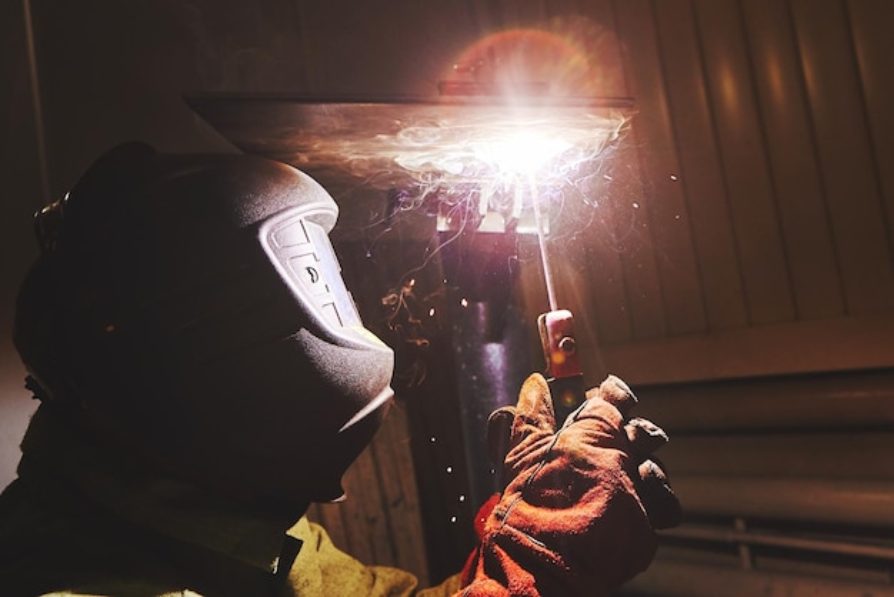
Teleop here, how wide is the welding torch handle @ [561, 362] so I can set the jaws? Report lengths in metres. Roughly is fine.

About 0.03 metres.

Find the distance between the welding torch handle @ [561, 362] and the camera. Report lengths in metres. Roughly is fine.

I'd say 0.92 metres.

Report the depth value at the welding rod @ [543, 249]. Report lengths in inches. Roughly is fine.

About 40 inches.

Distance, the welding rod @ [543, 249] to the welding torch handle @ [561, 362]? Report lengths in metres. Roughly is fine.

Just about 0.16 metres.

